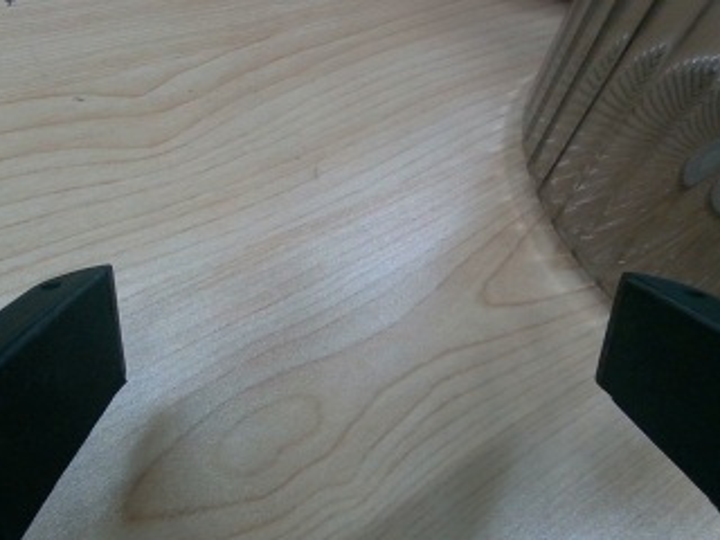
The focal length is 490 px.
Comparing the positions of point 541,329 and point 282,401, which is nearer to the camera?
point 282,401

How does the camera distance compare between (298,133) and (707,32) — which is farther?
(298,133)

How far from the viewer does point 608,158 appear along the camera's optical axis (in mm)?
130

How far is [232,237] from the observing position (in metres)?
0.132

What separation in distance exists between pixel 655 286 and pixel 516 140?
0.103m

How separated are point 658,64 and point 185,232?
0.120 meters

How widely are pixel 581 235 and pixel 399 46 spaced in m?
0.106

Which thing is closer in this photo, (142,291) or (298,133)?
(142,291)

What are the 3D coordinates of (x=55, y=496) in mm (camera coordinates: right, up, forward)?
(-61, -45, 91)

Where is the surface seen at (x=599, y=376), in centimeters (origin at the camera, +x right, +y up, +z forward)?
(4.4, -2.0, 9.4)

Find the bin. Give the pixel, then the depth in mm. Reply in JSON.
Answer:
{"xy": [669, 136], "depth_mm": 115}

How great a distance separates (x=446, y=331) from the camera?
0.418ft

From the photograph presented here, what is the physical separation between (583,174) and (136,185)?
0.411 ft

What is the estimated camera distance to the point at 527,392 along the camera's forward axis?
0.122 m

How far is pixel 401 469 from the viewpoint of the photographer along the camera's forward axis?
0.107m

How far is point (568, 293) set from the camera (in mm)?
141

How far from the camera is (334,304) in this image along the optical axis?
4.96 inches

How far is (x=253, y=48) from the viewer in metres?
0.181
